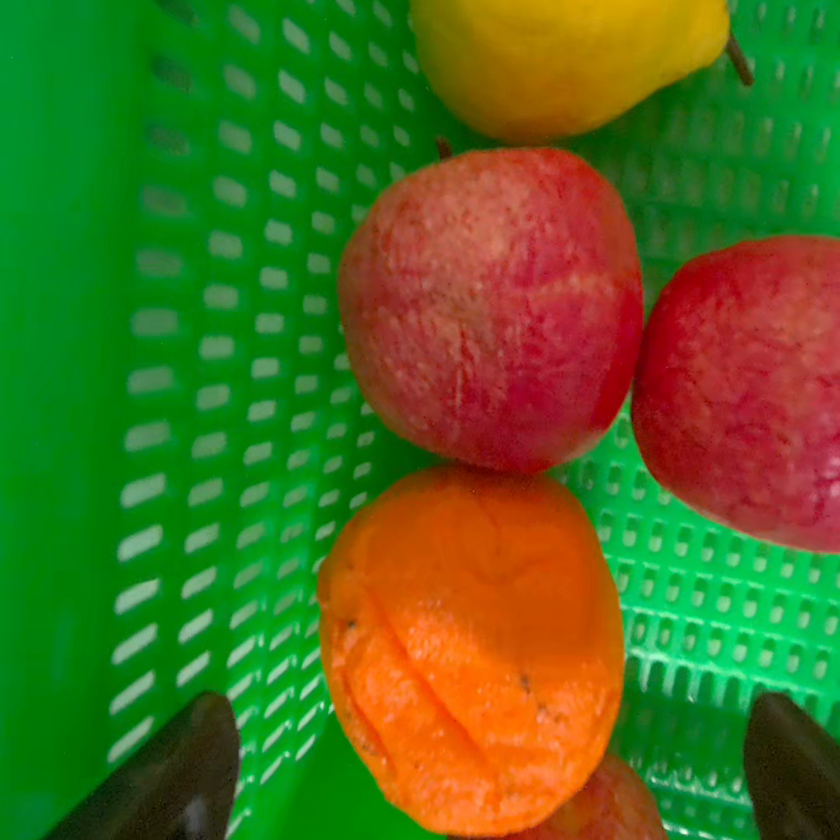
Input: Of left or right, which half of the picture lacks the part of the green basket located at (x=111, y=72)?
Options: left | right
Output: right
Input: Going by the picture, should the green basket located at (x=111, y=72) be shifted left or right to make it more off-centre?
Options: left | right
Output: left
